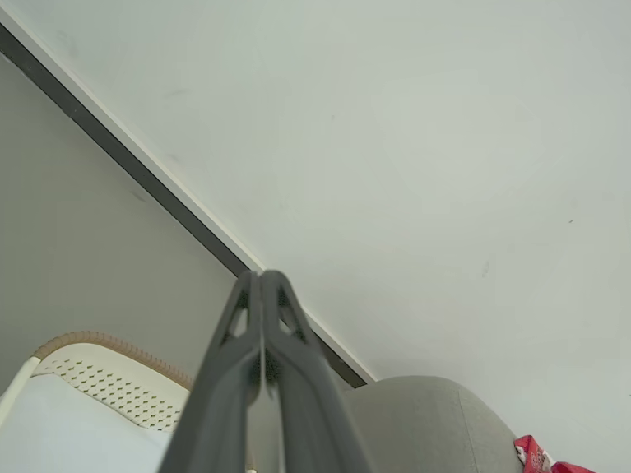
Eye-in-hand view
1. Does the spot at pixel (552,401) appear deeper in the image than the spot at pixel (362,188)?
Yes.
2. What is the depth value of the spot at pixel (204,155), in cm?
Approx. 72.4 cm.
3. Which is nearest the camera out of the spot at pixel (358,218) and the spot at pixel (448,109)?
The spot at pixel (448,109).
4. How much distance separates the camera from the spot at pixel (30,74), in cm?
Approx. 63.7 cm.
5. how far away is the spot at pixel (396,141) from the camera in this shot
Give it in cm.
Approx. 70.3 cm.
